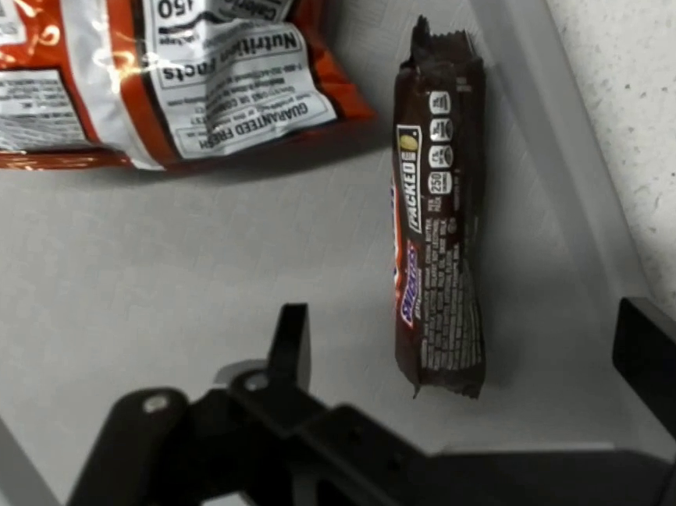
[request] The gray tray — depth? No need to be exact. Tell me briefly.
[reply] About 245 millimeters.
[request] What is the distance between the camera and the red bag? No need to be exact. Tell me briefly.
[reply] 162 millimeters.
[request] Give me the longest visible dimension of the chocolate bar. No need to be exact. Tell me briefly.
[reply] I'd guess 128 millimeters.
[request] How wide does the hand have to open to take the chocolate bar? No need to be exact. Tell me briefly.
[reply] The chocolate bar: about 32 millimeters.
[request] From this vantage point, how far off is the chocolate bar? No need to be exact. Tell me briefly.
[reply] Estimated at 192 millimeters.
